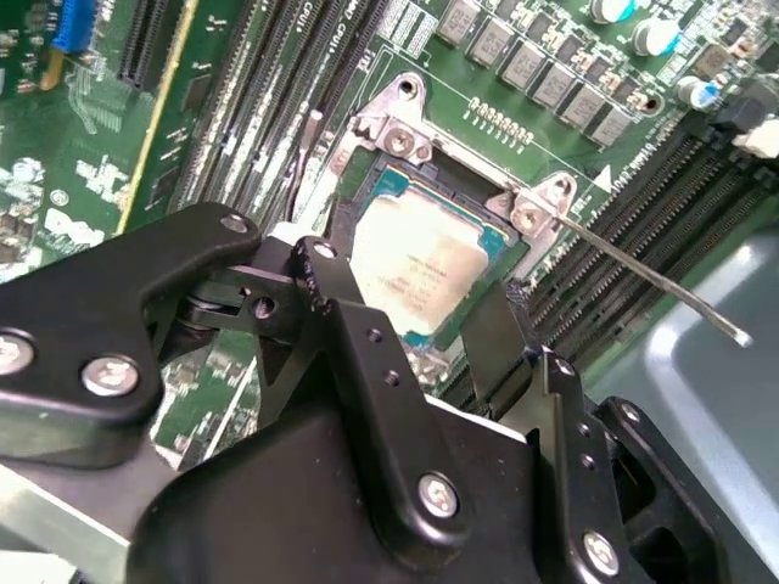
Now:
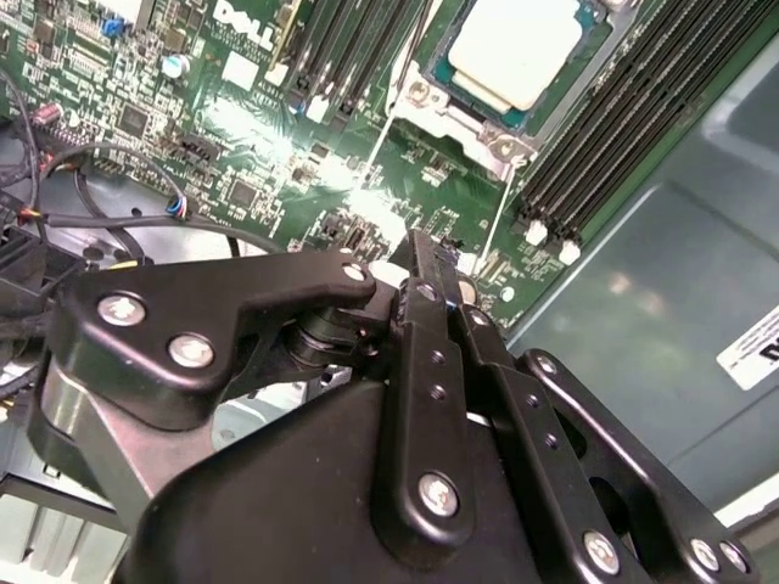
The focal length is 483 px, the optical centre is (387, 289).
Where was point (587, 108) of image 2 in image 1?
hidden
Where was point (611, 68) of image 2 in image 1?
[532, 287]
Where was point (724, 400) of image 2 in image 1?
out of view
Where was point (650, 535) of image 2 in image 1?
on the gripper
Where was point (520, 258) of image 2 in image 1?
hidden
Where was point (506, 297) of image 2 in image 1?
hidden
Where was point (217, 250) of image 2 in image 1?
hidden
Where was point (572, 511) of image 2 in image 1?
on the gripper
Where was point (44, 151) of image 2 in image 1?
out of view
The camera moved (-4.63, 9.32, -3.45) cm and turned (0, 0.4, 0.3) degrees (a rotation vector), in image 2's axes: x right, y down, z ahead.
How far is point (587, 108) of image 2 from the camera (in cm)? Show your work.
Same point in image 1: hidden, so can't triangulate
Estimated depth ≈ 21.1 cm
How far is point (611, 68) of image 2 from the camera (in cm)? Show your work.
Same point in image 1: (532, 287)
Lens distortion: small
Without the rotation = (532, 287) rotated by (0, -0.4, -0.3) degrees = (528, 286)
Disparity in y = 286 - 68 = 218 px
Pixels from centre = 286 - 289 = -3 px
Depth = (focal length * move down - pixels from centre * move ahead) / disparity = (483 * 9.32 - (-3) * (-3.45)) / 218 = (4501.56 - 10.35) / 218 = 4491.21 / 218 = 20.6 cm
